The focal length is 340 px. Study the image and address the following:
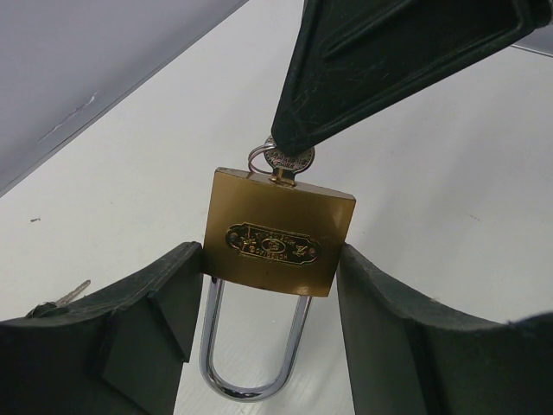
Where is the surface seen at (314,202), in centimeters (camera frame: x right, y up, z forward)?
(1.3, 0.3, 12.7)

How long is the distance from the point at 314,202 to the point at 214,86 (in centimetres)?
42.0

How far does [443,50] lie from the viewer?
0.101m

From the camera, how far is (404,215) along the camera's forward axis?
1.166 ft

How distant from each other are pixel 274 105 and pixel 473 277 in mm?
315

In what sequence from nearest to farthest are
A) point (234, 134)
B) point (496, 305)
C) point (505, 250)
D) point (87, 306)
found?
point (87, 306)
point (496, 305)
point (505, 250)
point (234, 134)

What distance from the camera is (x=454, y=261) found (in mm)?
325

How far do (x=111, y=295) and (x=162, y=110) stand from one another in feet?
1.448

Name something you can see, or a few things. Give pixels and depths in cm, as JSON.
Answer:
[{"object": "brass padlock", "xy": [276, 233], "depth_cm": 13.1}, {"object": "shackle", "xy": [251, 371], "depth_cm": 29.2}, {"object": "key", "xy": [289, 161], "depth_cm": 13.1}]

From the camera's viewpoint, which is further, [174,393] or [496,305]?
[496,305]

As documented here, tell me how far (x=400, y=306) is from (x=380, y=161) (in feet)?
1.109

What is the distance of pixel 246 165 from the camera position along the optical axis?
1.346ft

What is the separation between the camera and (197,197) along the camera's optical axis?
1.289 ft

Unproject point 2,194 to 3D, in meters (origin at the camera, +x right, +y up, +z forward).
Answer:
(-0.352, 0.020, 0.423)

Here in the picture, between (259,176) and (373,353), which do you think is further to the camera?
(259,176)

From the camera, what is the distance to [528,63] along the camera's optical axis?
457mm

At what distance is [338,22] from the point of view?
4.11 inches

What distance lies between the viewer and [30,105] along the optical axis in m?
0.442
